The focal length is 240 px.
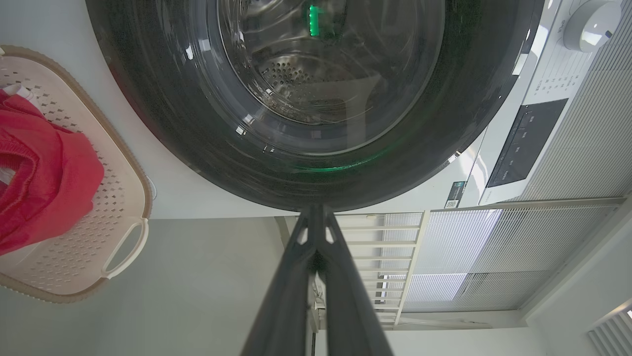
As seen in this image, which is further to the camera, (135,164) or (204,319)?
(204,319)

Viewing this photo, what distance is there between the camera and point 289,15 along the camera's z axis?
0.304 metres

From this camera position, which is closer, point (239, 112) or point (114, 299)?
point (239, 112)

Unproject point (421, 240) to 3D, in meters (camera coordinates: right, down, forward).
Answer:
(0.718, 0.345, 1.643)

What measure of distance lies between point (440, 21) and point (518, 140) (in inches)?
9.40

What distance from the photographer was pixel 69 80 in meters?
0.295

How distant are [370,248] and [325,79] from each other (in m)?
1.603

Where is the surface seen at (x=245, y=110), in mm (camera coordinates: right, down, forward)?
(-109, -122, 370)

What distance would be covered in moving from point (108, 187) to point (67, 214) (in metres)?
0.100

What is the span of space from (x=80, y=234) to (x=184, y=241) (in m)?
0.393

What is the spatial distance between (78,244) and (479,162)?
0.689 meters

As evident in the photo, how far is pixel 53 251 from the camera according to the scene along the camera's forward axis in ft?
1.207

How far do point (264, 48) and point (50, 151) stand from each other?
1.030 feet

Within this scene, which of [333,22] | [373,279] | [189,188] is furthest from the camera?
[373,279]

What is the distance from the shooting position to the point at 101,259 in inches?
15.01

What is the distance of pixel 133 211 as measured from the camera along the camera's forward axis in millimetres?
430

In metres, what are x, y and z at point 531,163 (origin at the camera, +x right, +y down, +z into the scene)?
(0.375, -0.046, 0.408)

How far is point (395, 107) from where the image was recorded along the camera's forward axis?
0.348 meters

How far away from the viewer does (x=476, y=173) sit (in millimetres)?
409

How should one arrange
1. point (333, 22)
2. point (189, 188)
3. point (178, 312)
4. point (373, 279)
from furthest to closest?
point (373, 279) → point (178, 312) → point (189, 188) → point (333, 22)

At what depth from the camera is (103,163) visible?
1.254 feet

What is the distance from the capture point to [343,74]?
34.2 centimetres

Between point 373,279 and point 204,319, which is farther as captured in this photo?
point 373,279
